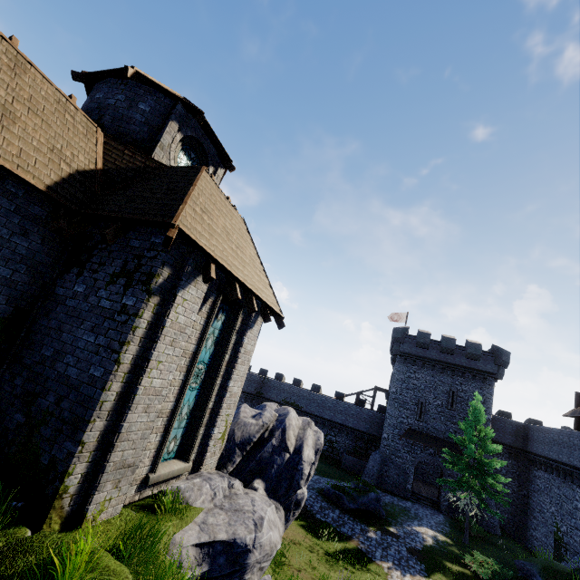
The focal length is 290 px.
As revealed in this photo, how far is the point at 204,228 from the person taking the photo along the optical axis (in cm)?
728

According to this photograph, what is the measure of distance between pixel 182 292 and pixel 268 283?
5.46 metres

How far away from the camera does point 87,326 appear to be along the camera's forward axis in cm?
622

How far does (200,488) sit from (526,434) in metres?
36.0

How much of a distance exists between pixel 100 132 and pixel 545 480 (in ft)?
132

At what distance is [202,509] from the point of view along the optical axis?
750cm

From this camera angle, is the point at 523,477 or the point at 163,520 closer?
the point at 163,520

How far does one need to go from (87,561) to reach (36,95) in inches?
379

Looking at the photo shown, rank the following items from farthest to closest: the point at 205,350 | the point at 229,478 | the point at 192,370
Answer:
the point at 229,478
the point at 205,350
the point at 192,370

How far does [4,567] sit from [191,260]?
5590mm

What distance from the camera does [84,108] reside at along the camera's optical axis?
1030 centimetres

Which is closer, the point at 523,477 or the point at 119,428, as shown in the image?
the point at 119,428

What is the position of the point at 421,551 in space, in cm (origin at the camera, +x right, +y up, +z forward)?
(818, -1623, 1800)

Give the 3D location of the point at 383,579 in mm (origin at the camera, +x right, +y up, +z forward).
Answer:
(4627, -14282, 14305)

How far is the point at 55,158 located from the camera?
6816 mm

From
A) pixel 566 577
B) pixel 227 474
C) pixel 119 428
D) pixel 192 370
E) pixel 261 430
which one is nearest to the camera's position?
pixel 119 428

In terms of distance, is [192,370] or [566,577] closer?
[192,370]

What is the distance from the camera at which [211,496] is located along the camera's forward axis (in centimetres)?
796

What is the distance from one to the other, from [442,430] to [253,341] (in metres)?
29.4

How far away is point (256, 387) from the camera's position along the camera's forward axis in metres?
40.4

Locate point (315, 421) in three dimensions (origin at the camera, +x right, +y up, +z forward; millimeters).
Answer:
(3337, -17037, 37469)

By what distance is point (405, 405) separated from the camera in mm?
32219

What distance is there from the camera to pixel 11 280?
6359mm
